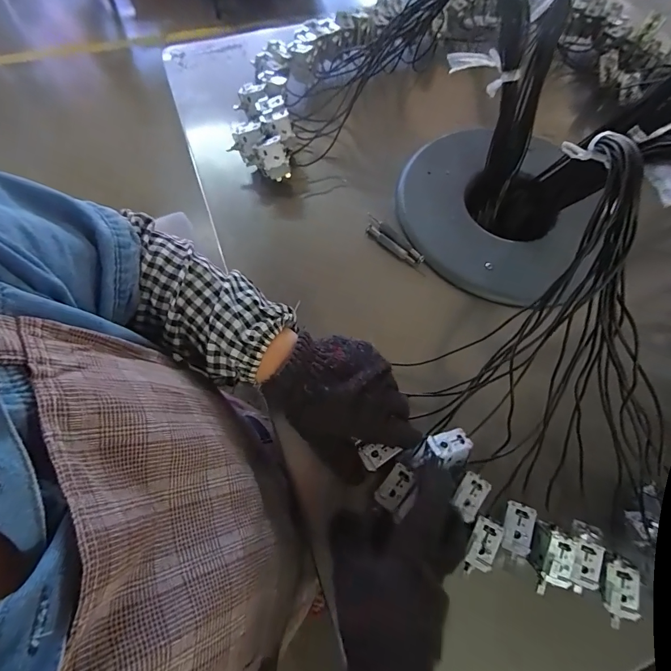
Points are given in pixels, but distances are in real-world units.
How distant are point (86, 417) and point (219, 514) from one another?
10.0cm

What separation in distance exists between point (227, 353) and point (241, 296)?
0.055m

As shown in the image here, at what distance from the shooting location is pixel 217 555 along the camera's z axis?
22.0 centimetres

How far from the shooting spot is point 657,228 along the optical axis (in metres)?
0.597

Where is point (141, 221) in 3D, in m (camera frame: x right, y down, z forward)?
(-0.166, -0.097, 0.320)

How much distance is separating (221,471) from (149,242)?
0.200 meters

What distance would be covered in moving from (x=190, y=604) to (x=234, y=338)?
0.171 meters

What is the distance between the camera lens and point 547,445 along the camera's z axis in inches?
17.32

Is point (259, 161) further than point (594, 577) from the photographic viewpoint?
Yes

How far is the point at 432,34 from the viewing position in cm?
62.1

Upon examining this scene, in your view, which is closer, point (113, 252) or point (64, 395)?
point (64, 395)

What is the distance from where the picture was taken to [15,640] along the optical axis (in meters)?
0.131

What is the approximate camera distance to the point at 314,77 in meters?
0.590

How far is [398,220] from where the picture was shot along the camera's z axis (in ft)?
1.660

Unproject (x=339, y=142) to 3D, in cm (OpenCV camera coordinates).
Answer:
(0.6, -30.8, 59.6)

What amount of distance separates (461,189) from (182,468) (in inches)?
19.48

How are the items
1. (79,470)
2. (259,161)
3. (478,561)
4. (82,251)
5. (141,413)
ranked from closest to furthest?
(79,470), (141,413), (82,251), (478,561), (259,161)

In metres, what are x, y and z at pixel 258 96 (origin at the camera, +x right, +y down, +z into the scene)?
(-0.106, -0.332, 0.518)

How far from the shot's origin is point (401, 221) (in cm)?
50.6

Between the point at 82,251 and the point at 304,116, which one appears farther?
the point at 304,116

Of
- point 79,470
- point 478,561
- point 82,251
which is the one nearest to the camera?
point 79,470

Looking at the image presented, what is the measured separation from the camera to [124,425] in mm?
204

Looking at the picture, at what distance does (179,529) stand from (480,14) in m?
0.934
